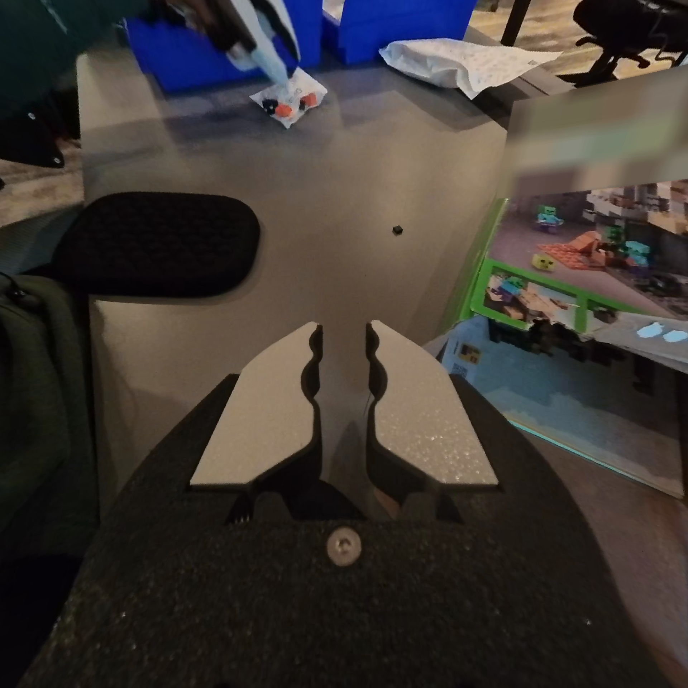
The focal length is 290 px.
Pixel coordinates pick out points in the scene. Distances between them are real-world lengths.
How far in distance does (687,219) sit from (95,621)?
333 mm

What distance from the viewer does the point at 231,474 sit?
65 millimetres

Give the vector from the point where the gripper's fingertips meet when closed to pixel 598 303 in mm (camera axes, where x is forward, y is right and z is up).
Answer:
(15, 140, 14)

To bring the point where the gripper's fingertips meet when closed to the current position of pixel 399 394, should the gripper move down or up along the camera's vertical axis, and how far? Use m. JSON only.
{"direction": "down", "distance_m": 0.024}

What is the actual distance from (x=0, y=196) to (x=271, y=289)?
2015mm

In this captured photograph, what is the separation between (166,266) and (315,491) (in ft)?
0.762

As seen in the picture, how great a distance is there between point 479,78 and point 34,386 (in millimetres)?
621

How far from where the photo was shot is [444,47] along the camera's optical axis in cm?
47.5

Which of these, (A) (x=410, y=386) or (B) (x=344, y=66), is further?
(B) (x=344, y=66)

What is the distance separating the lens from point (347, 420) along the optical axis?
21.8 cm

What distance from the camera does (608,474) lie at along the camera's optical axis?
0.201 metres

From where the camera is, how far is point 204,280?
0.260m

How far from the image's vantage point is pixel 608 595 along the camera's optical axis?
4.7 cm

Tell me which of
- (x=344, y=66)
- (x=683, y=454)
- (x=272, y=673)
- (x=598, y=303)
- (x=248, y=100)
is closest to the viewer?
(x=272, y=673)

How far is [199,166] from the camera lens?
363mm

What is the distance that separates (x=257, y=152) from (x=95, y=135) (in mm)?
224

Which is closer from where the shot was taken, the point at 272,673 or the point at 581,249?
the point at 272,673

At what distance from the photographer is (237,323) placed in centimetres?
25.6

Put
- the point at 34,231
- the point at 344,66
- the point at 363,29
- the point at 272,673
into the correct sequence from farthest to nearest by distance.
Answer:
the point at 344,66 > the point at 363,29 > the point at 34,231 > the point at 272,673

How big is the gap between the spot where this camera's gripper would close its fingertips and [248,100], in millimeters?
497

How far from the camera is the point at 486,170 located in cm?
37.3

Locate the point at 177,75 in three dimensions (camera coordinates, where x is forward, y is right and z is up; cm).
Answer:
(43.8, -25.3, 40.8)

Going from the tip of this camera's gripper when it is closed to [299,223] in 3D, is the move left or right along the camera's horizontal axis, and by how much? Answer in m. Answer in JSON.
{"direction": "left", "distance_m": 0.049}

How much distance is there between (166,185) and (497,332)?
0.401 m

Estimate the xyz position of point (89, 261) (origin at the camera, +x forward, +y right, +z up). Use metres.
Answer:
(0.263, -0.232, 0.075)

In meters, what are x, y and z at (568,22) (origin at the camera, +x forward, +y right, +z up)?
(2.724, 2.122, 3.035)

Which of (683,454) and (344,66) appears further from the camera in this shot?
(344,66)
